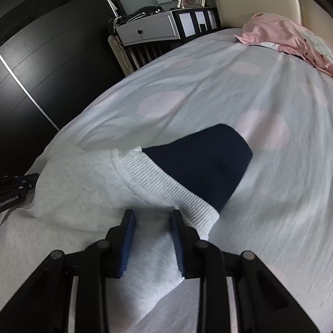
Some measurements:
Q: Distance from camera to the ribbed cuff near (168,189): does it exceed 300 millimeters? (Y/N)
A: N
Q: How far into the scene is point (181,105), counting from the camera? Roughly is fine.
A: 24 centimeters from the camera.
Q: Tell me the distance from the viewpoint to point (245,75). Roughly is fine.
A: The depth is 25 centimeters.
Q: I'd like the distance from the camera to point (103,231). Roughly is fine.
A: About 12 centimeters.
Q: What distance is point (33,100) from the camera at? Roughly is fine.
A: I'd estimate 78 centimeters.
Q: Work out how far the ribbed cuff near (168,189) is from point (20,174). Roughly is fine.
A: They're about 148 centimeters apart.
